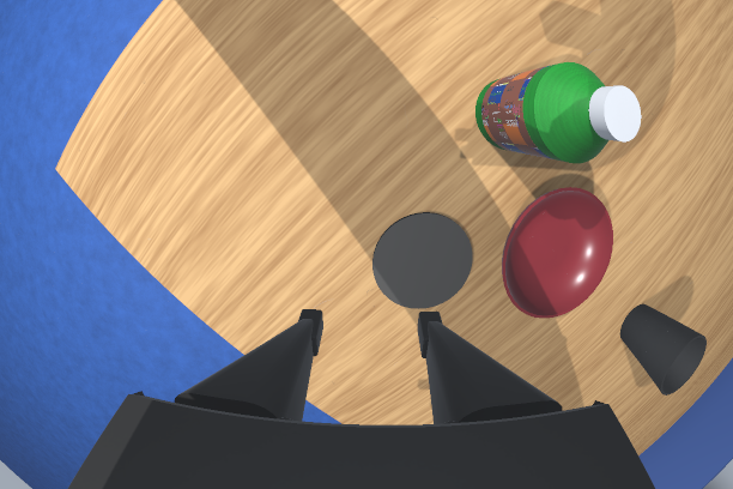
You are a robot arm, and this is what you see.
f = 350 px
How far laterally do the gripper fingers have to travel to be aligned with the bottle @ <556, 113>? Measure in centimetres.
It comes to 10.5 cm to the right.
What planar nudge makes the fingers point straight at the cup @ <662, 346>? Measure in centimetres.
The offset is 33.6 cm to the right and 13.5 cm down.
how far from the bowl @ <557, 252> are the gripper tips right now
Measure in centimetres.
About 27.1 cm.
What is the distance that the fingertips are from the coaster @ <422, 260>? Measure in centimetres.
approx 19.0 cm
